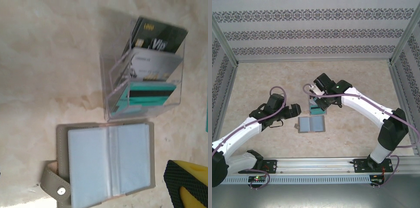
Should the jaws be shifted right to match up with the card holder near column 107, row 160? yep
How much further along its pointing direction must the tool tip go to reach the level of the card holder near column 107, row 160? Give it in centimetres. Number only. 10.2
